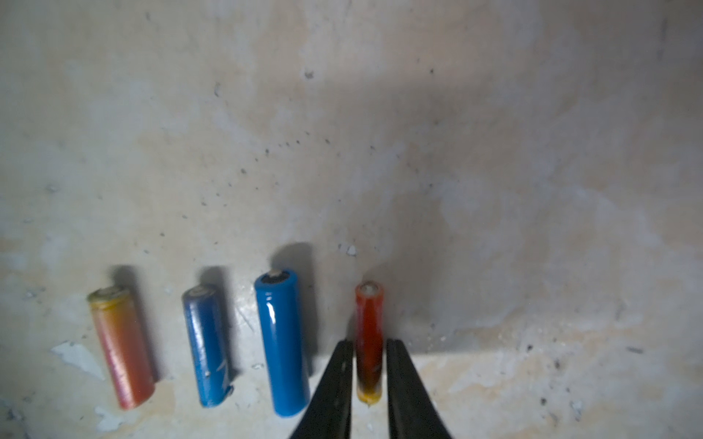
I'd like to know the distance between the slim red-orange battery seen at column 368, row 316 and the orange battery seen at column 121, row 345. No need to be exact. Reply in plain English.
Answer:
The slim red-orange battery seen at column 368, row 316 and the orange battery seen at column 121, row 345 sit about 9 centimeters from each other.
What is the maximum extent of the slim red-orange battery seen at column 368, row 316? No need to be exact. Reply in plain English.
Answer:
Judging from the image, the slim red-orange battery seen at column 368, row 316 is about 4 centimeters long.
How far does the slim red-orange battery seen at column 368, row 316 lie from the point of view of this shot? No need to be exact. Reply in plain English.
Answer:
In this image, the depth of the slim red-orange battery seen at column 368, row 316 is roughly 9 centimeters.
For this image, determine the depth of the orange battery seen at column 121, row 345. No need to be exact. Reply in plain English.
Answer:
The z-distance from the camera to the orange battery seen at column 121, row 345 is 8 centimeters.
